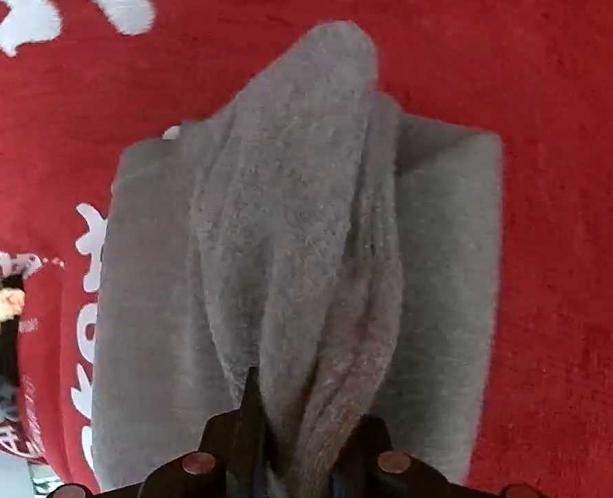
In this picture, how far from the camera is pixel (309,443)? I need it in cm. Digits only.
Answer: 8.9
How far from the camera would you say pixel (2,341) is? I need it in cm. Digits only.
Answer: 88.1
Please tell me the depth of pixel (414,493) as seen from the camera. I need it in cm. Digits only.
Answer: 6.9
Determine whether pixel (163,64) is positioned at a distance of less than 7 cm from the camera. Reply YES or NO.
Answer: NO
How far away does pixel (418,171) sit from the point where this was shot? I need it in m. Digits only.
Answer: 0.120
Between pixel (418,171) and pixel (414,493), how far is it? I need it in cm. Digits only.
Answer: 8.6
